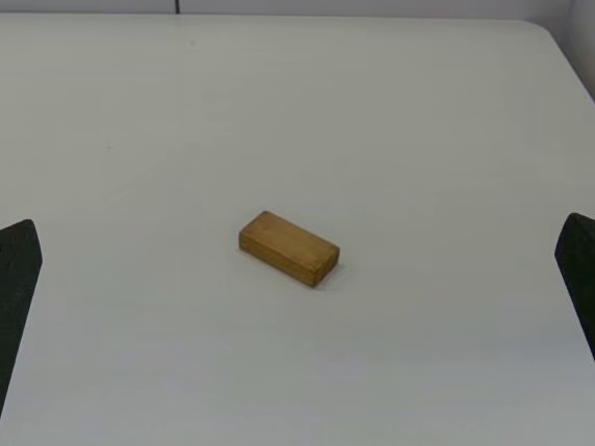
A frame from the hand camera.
[request] Estimate how far from the lens the rectangular block at [288, 248] is. (in centimetres)
[reply] 42.5 centimetres
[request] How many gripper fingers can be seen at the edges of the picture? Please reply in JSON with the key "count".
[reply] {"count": 2}
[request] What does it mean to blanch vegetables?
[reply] Boiling them briefly, then cooling them in ice water
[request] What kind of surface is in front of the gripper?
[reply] It is a plain, smooth white surface, like a tabletop.
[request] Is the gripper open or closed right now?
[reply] The gripper is open, with its two dark fingers spread wide apart.
[request] How far from the camera would you say the spot at pixel [256, 146] is in centimetres?
[reply] 54.7 centimetres
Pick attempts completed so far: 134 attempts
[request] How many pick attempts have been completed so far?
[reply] So far, 134 pick attempts have been completed.
[request] Check which of the spot at pixel [583, 397] and the spot at pixel [471, 184] is farther from the camera.
[reply] the spot at pixel [471, 184]
